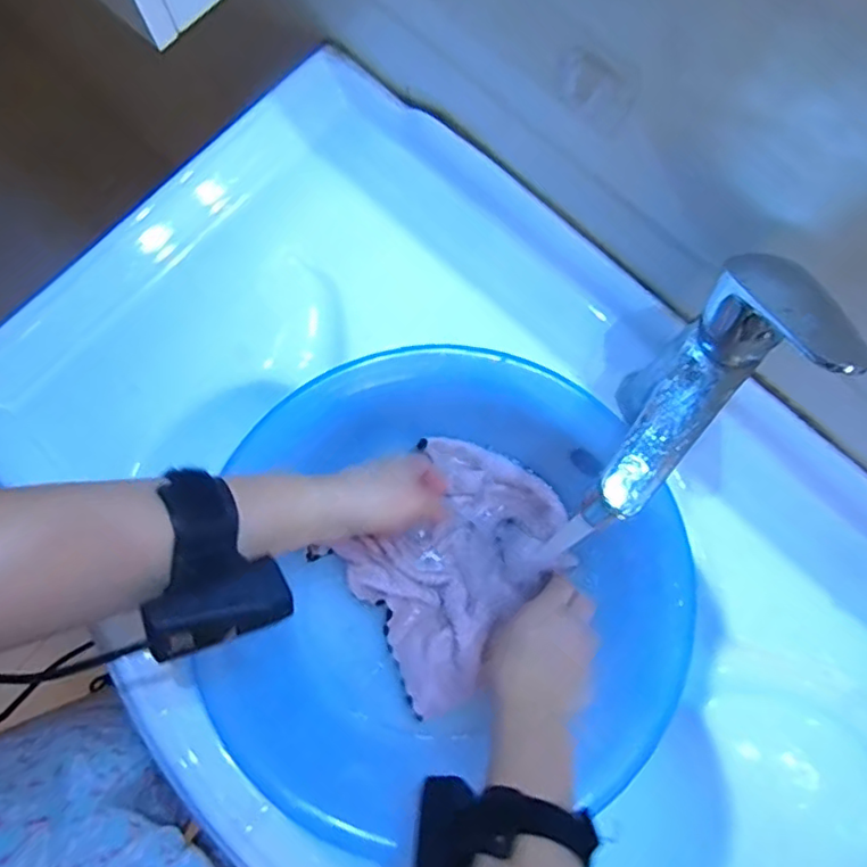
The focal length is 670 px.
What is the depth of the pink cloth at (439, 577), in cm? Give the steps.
Endpoints: (390, 656), (558, 496)
Real size ≈ 19.4 cm
Apparent size = √((558 - 390)² + (656 - 496)²) = 232 px
Depth = focal length × real size / apparent size = 670 × 19.4 / 232 = 56.0 cm
